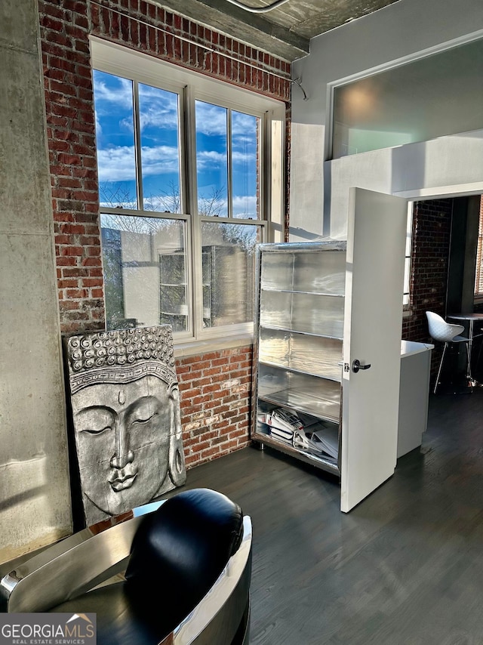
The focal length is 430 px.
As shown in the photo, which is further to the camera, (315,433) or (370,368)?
(315,433)

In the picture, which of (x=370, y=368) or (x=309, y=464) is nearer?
(x=370, y=368)

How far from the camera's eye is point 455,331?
5.48 meters

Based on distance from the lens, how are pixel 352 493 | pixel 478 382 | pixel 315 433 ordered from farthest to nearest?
pixel 478 382, pixel 315 433, pixel 352 493

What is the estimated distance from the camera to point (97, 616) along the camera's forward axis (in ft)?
5.24

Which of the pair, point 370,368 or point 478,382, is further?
point 478,382

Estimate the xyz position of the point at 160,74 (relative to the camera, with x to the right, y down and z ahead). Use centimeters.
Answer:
(-61, -186, 325)

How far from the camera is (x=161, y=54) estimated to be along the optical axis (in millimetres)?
3051

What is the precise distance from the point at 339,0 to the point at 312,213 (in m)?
1.58

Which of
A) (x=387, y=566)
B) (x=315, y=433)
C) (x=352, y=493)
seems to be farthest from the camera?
(x=315, y=433)

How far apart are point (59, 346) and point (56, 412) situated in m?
0.42

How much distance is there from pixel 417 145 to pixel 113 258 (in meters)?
2.41

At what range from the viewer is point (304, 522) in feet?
9.43

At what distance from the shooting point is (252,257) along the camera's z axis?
13.5 ft

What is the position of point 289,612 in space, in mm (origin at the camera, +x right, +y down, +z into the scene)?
(237, 1434, 2146)

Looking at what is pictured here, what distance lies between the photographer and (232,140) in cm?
384

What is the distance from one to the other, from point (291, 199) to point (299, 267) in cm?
79

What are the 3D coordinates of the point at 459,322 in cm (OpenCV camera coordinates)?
(308, 1, 611)

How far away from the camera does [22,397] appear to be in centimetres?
256

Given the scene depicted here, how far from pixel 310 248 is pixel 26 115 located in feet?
6.80

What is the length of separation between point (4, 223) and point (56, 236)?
0.32 meters

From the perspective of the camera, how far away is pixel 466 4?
9.53ft

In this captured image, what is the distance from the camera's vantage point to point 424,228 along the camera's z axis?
571 centimetres
